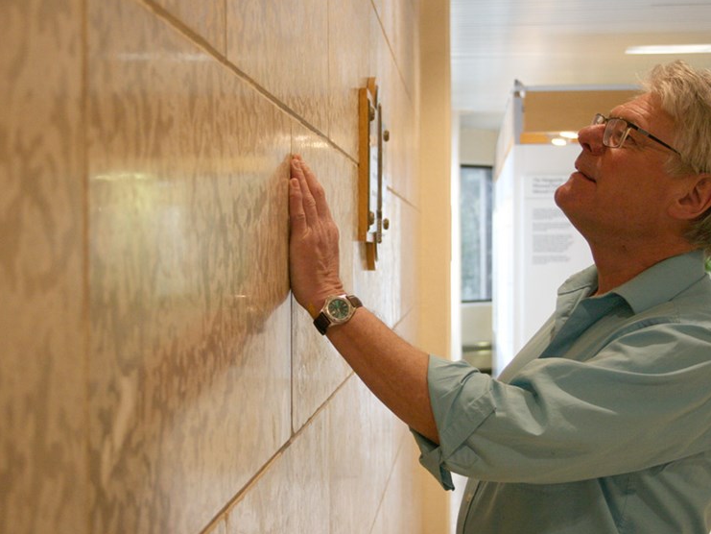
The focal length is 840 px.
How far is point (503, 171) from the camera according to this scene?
9842 millimetres

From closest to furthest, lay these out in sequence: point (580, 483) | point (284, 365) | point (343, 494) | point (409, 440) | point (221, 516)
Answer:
1. point (221, 516)
2. point (284, 365)
3. point (580, 483)
4. point (343, 494)
5. point (409, 440)

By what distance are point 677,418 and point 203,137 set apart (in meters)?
1.03

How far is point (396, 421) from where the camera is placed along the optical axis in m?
3.69

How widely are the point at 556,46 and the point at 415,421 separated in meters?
8.55

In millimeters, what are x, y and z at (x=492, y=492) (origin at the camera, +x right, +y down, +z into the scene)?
(306, 502, 1886)

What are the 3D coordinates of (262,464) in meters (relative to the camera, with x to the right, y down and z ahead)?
(-0.13, 0.28, 1.19)

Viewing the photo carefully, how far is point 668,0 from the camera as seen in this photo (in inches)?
295

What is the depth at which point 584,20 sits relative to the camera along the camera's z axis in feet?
26.9

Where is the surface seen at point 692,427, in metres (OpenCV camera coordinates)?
(0.61, 0.29, 1.53)

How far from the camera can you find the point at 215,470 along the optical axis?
95 cm

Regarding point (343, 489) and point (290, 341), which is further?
point (343, 489)

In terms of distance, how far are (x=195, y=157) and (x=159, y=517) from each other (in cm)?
37

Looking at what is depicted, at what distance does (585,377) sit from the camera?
1.47 metres

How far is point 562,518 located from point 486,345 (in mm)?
14694

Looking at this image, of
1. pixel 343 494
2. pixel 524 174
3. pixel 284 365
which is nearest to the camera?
pixel 284 365

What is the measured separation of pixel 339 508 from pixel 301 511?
1.63ft

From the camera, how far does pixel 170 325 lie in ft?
2.66

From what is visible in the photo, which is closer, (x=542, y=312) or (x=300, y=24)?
(x=300, y=24)

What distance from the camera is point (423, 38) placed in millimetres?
5632

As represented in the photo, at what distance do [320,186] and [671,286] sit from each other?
0.75 meters

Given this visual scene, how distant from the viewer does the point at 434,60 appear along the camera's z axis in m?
5.58

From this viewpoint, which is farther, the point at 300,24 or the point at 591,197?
the point at 591,197
